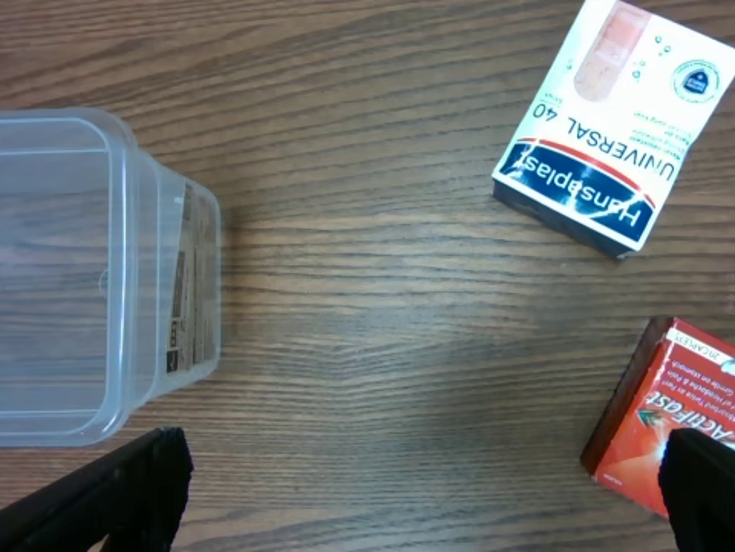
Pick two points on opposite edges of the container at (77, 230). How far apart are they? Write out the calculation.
True span ≈ 13.3 cm
Edge pixels: (76, 109), (76, 445)
Span in the image = 445 − 109 = 336 px
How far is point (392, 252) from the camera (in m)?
0.28
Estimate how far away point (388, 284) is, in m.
0.28
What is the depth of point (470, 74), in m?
0.28
